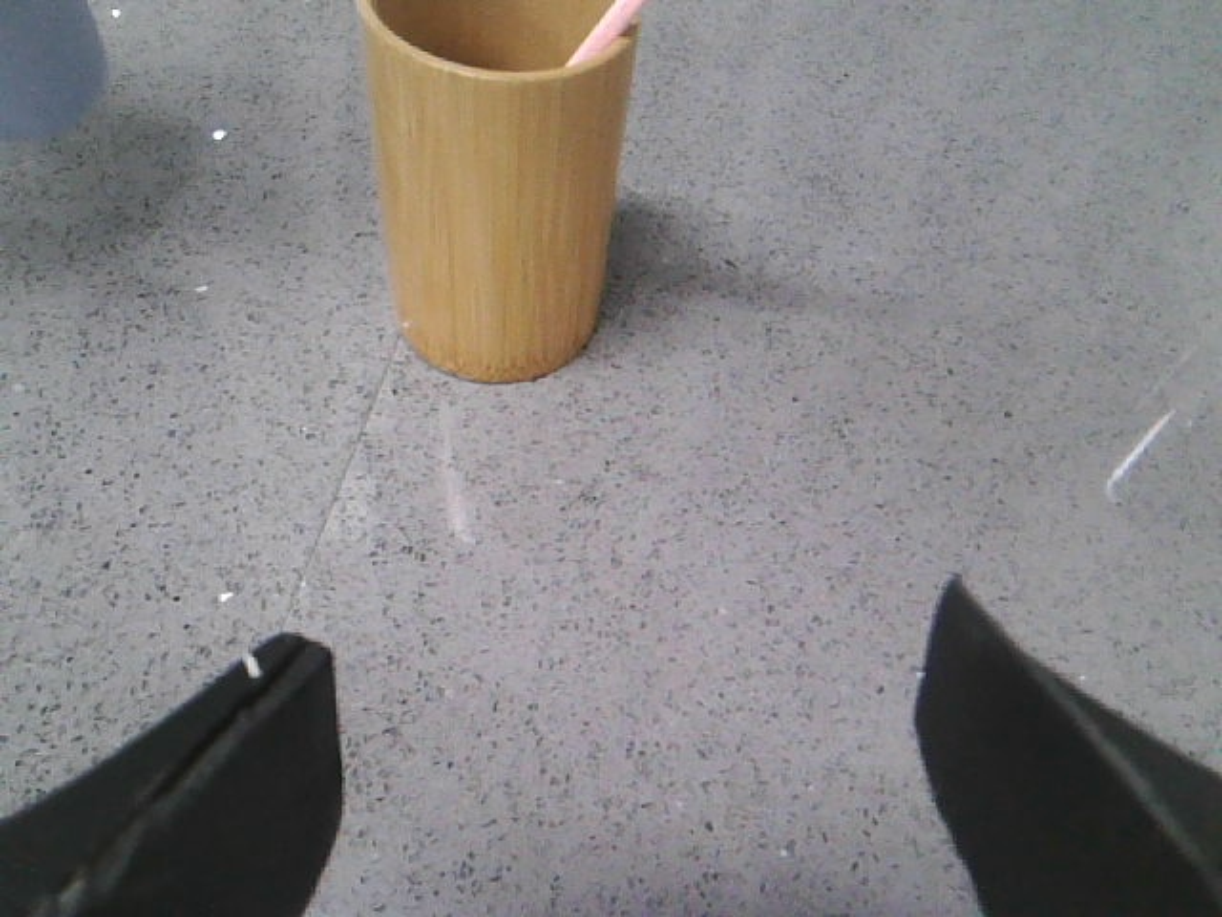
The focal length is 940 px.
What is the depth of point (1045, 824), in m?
0.085
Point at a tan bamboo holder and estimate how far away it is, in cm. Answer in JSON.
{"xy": [499, 138], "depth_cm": 26.4}
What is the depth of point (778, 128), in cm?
46.4
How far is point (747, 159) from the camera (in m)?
0.447
